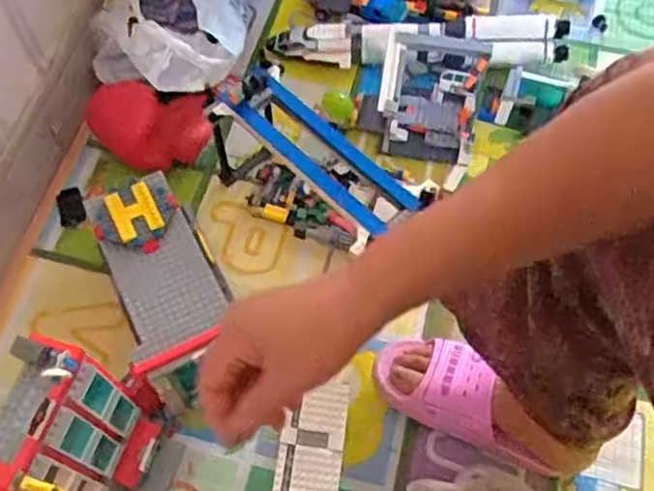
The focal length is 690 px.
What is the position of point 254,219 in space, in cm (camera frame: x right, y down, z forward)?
(-9.3, -3.3, 89.1)

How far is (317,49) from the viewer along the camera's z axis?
3.282ft

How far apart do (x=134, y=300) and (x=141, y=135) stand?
0.765 ft

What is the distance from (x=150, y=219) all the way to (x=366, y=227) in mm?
238

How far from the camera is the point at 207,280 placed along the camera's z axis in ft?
2.431

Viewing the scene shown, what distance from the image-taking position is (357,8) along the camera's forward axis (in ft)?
3.414

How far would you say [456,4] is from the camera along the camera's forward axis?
1087mm

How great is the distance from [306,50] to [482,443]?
1.949 feet

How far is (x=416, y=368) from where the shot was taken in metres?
0.763

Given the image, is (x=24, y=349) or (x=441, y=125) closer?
(x=24, y=349)

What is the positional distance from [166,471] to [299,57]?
59.8 centimetres

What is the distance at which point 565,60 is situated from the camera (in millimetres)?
990

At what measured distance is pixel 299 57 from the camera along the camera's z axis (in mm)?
1010

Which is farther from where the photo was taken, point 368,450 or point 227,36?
point 227,36

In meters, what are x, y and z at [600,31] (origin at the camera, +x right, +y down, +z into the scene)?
(0.428, -0.335, 1.077)

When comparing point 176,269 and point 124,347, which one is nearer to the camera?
point 176,269

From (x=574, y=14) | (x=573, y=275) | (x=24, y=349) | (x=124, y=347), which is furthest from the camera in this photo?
(x=574, y=14)

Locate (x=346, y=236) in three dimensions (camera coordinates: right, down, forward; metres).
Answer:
(0.025, -0.011, 0.859)

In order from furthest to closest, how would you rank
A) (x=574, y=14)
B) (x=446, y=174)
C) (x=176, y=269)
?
(x=574, y=14) → (x=446, y=174) → (x=176, y=269)

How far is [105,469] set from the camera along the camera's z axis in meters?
0.672

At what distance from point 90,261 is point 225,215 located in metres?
0.181

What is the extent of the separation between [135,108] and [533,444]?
0.607 metres

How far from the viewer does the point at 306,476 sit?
0.680 m
